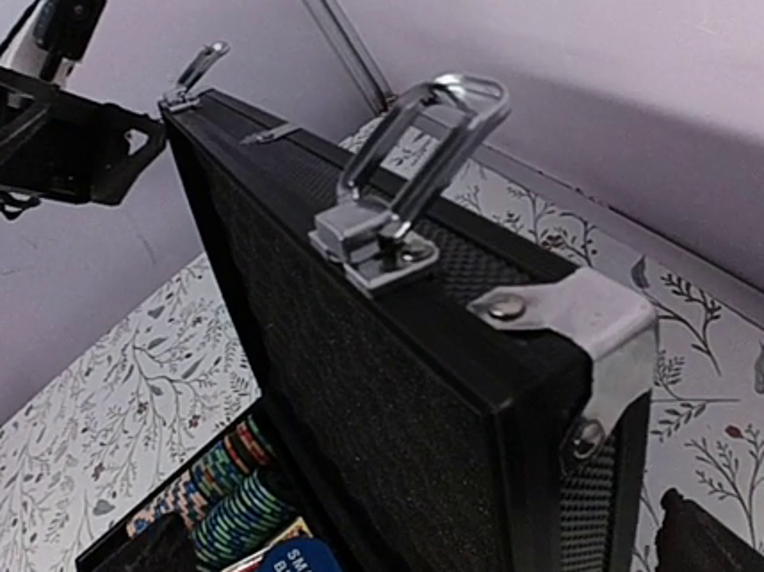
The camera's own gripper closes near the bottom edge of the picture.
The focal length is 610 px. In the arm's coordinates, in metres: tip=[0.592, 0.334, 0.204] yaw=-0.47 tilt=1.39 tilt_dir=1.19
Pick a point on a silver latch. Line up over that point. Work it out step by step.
Silver latch: at (364, 234)
Going straight down, the gripper lands: below the image
Offset right in the image ≈ 0.007 m
Offset up in the image ≈ 0.037 m
Image right, in the arm's axes = (cos(yaw), sin(yaw)) = (cos(-0.47), sin(-0.47)) = (0.892, -0.453)
Image up, in the arm's axes = (-sin(yaw), cos(yaw)) = (0.453, 0.892)
Move = offset right * image right + offset up * image up = 0.007 * (0.892, -0.453) + 0.037 * (0.453, 0.892) = (0.023, 0.030) m
Goal = tip + move = (0.592, 0.334) + (0.023, 0.030) = (0.615, 0.364) m
Distance to move = sqrt(0.023^2 + 0.030^2) = 0.038 m
Lined up already (within 0.02 m)? 0.038 >= 0.02, so no
